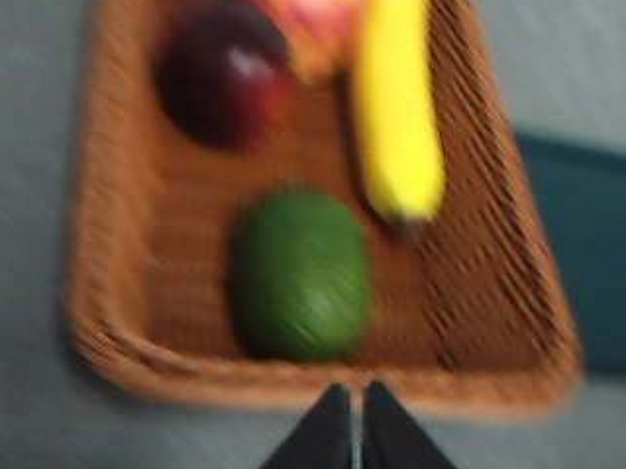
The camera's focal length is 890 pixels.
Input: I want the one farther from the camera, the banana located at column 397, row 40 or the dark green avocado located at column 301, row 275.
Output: the banana
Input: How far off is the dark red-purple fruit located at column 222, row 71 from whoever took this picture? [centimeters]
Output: 38.3 cm
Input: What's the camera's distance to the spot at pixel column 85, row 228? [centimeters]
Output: 31.1 cm
